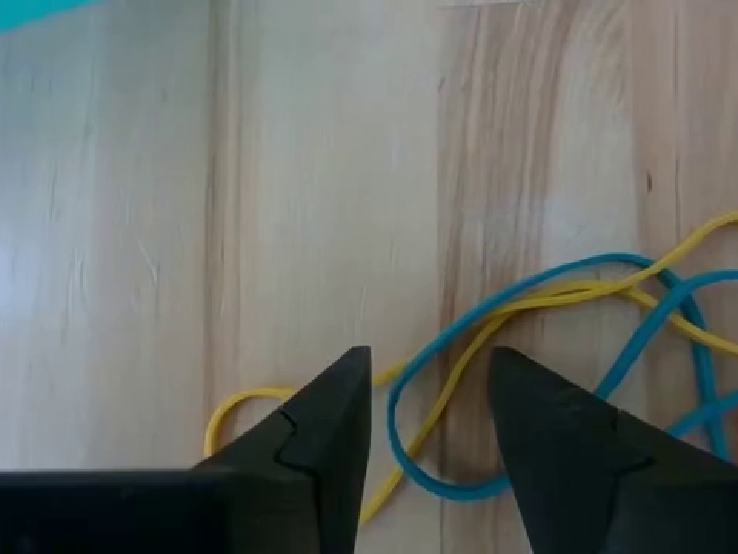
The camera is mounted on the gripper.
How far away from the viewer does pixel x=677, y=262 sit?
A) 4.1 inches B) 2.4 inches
A
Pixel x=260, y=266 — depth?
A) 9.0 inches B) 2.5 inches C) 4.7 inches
C
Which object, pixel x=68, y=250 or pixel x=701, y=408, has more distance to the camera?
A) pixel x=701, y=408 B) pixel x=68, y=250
B
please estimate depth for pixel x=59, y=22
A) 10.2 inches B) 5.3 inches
B
